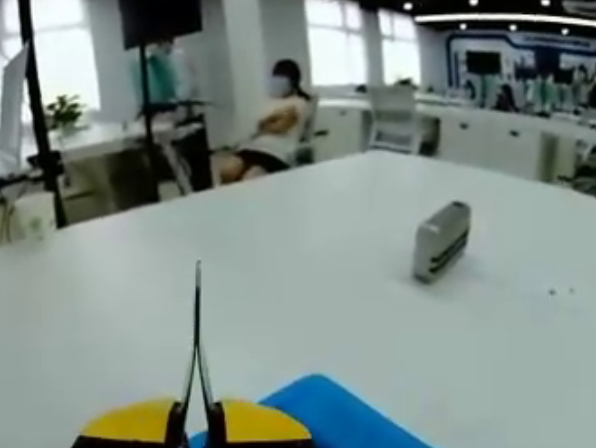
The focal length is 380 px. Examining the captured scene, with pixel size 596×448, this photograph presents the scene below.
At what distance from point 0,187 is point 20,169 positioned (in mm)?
56

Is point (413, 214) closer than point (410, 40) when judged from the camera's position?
Yes

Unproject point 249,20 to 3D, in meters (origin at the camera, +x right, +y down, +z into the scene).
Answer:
(-0.423, -2.216, 3.751)

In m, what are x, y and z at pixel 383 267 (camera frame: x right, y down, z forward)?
(0.109, 0.054, 0.473)

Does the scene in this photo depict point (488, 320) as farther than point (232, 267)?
No

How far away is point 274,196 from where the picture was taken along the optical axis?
0.758 meters

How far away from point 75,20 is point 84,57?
451 millimetres

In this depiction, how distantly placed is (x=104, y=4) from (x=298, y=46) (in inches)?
90.33

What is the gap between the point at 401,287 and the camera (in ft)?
1.399

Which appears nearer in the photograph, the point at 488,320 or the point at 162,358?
the point at 162,358

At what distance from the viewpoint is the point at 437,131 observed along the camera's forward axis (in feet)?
9.025

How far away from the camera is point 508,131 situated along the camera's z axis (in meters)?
2.236

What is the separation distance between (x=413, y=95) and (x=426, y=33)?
183.26 inches

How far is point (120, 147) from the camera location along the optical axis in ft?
6.185

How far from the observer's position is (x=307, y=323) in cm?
36.6

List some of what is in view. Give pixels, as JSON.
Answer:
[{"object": "tweezers", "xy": [198, 338]}]

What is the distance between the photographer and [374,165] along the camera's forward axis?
991mm

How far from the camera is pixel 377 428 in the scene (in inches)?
7.50
